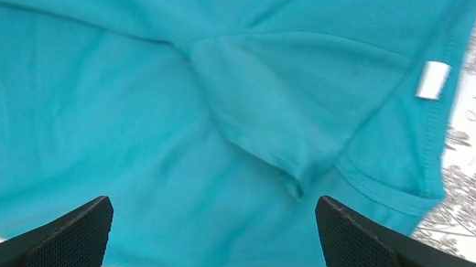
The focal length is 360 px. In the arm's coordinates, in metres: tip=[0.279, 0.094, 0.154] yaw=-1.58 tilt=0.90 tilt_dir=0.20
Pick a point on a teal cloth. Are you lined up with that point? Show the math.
Teal cloth: at (217, 81)
Going straight down, the gripper lands at: (260, 180)
Error right in the image ≈ -0.031 m
Error up in the image ≈ 0.077 m
Image right, in the arm's axes = (cos(yaw), sin(yaw)) = (cos(-1.58), sin(-1.58)) = (-0.009, -1.000)
Image up, in the arm's axes = (-sin(yaw), cos(yaw)) = (1.000, -0.009)
Move = error right × image right + error up × image up = -0.031 × (-0.009, -1.000) + 0.077 × (1.000, -0.009) = (0.077, 0.030) m
New position = tip + move = (0.279, 0.094) + (0.077, 0.030) = (0.356, 0.124) m
Length of the move = √(0.077² + 0.030²) = 0.083 m
Lined up (within 0.02 m)? 0.083 ≥ 0.02, so no
